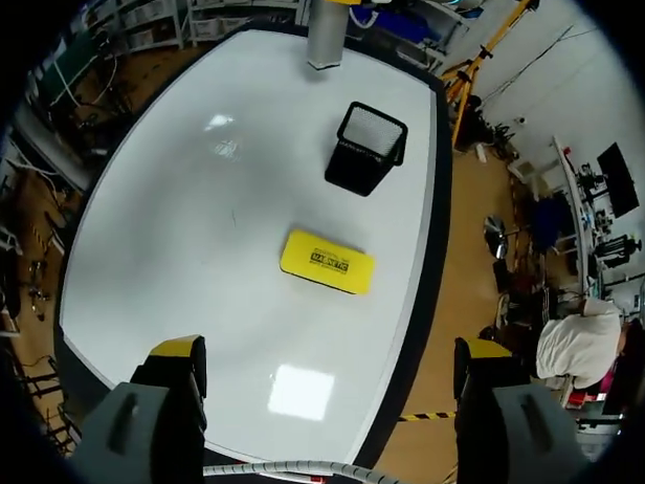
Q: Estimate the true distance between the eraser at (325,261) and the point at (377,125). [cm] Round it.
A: 19 cm
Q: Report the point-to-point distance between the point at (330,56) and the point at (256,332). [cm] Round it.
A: 41 cm
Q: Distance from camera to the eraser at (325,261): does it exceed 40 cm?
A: no
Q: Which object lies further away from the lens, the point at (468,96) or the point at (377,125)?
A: the point at (468,96)
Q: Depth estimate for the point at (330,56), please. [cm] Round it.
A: 25 cm
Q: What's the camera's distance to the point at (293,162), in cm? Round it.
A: 31 cm
